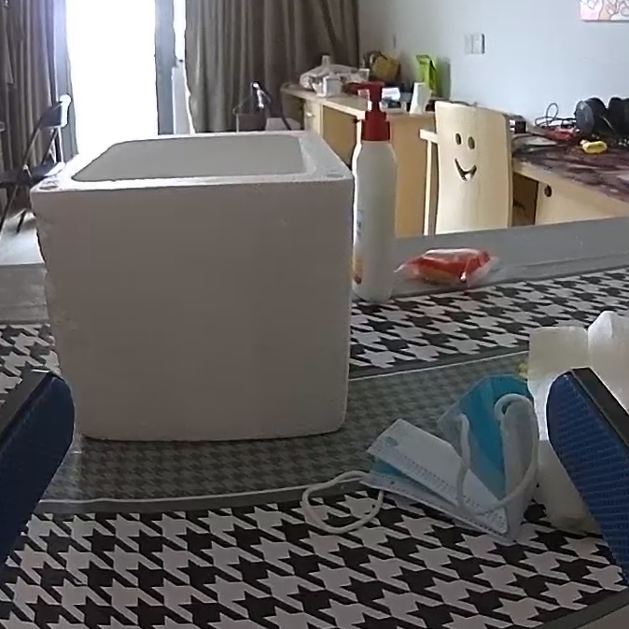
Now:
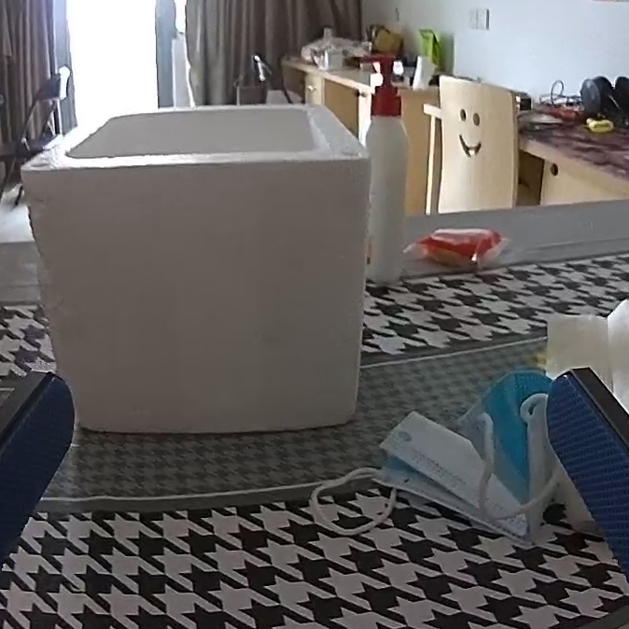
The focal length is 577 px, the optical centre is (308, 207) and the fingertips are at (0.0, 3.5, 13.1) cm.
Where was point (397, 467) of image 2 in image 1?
[384, 470]
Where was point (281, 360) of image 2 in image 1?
[273, 371]
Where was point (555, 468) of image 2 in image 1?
[532, 466]
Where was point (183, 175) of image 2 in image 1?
[180, 197]
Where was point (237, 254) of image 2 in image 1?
[230, 270]
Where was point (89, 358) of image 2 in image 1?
[92, 370]
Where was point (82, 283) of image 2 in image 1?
[87, 298]
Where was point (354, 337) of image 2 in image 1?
[341, 350]
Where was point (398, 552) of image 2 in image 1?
[383, 548]
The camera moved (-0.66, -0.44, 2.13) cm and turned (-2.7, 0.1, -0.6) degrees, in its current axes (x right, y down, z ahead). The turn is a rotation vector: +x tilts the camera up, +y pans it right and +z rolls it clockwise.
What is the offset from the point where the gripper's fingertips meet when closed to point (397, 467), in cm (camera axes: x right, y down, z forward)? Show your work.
In image 1: (384, 470)
Lens distortion: significant, but it mostly cancels in the depth
Without the rotation = (384, 470) rotated by (2.7, -0.1, 0.6) degrees = (379, 439)
Disparity in y = 439 - 467 = -28 px
Pixels from centre = 439 - 207 = 232 px
Depth = (focal length * move down - pixels from centre * move ahead) / disparity = (577 * (-0.44) - 232 * 2.13) / (-28) = (-253.88 - 494.16) / (-28) = -748.04 / (-28) = 26.7 cm
Right of the camera ~ 4.5 cm
Down from the camera ~ 13.1 cm
From the fingertips = (right, down, depth) - fingertips = (4.5, 13.1, 26.7) - (0.0, 3.5, 13.1) = (4.5, 9.6, 13.6) cm
Between the fingers? no
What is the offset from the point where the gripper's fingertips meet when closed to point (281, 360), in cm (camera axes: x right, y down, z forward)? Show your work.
In image 1: (273, 371)
Lens distortion: small
Without the rotation = (273, 371) rotated by (2.7, -0.1, 0.6) degrees = (271, 342)
Disparity in y = 342 - 360 = -18 px
Pixels from centre = 342 - 207 = 135 px
Depth = (focal length * move down - pixels from centre * move ahead) / disparity = (577 * (-0.44) - 135 * 2.13) / (-18) = (-253.88 - 287.55) / (-18) = -541.43 / (-18) = 30.1 cm
Right of the camera ~ -1.4 cm
Down from the camera ~ 8.2 cm
From the fingertips = (right, down, depth) - fingertips = (-1.4, 8.2, 30.1) - (0.0, 3.5, 13.1) = (-1.4, 4.7, 17.0) cm
Between the fingers? no
